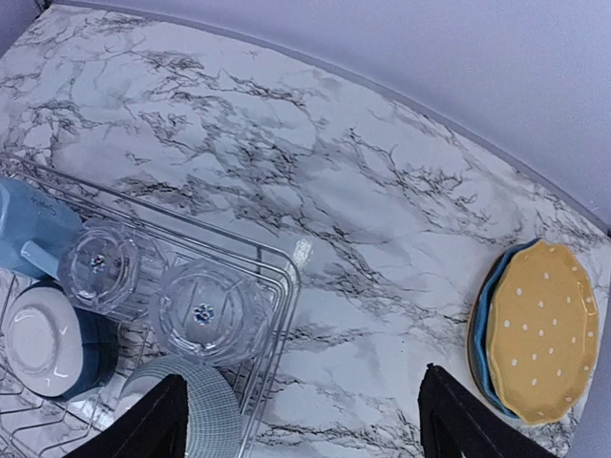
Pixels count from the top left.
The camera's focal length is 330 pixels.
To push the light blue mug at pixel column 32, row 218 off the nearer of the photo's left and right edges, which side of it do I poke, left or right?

Right

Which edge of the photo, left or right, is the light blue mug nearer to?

Left

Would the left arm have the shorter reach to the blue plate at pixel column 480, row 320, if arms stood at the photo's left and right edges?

No

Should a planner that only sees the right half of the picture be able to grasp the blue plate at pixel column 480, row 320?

Yes

